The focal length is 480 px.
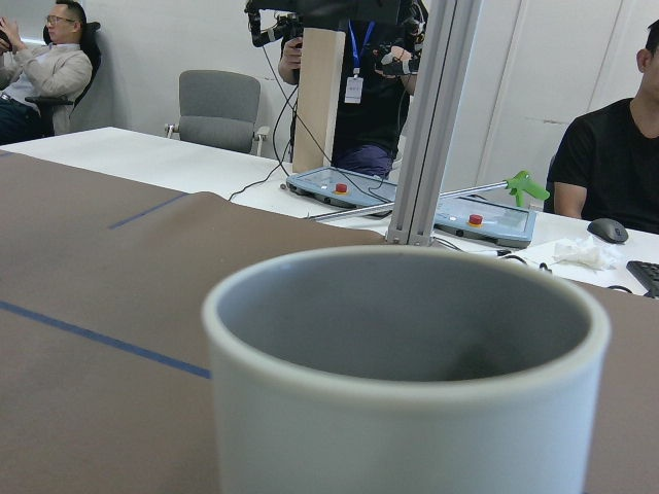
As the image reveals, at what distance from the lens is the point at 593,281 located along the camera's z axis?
3.069 feet

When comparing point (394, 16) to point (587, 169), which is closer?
point (394, 16)

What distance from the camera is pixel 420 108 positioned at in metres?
0.63

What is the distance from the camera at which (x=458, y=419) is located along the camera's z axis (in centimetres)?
8.9

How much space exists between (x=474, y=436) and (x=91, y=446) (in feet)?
1.10

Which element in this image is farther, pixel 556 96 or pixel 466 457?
pixel 556 96

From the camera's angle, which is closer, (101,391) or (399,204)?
(101,391)

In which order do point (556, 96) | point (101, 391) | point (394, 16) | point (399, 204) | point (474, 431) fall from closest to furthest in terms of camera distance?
point (474, 431)
point (101, 391)
point (399, 204)
point (394, 16)
point (556, 96)

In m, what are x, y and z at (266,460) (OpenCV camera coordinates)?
(-0.013, 0.045, 0.099)

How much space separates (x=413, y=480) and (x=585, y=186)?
1601mm

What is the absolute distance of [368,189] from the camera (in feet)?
3.97

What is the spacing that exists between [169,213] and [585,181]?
1282 millimetres

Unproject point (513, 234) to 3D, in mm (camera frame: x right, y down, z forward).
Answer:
(402, -25, 1049)

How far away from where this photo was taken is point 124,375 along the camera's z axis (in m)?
0.41

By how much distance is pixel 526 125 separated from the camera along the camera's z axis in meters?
2.36

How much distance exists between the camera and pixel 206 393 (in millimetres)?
398

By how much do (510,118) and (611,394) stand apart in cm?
215.2

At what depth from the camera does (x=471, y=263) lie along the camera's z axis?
0.526 feet

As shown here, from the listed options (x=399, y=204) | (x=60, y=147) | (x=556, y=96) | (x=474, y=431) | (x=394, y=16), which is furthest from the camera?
(x=556, y=96)

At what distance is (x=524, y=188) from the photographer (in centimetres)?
122.5

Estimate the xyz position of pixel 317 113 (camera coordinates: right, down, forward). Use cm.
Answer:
(-3.7, -36.8, 133.0)

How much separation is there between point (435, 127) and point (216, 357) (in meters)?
0.58

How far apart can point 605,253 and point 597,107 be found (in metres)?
1.54
